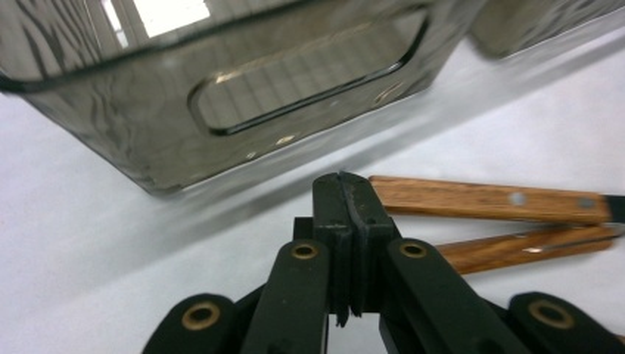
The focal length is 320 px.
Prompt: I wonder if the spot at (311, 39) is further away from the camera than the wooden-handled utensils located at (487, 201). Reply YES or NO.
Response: NO.

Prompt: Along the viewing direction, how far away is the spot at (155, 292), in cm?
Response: 12.3

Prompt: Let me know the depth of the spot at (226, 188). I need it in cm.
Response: 14.1

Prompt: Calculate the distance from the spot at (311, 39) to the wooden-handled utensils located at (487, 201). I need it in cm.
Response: 9.7

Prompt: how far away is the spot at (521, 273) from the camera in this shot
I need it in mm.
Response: 134

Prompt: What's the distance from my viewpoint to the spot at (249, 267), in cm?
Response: 12.9

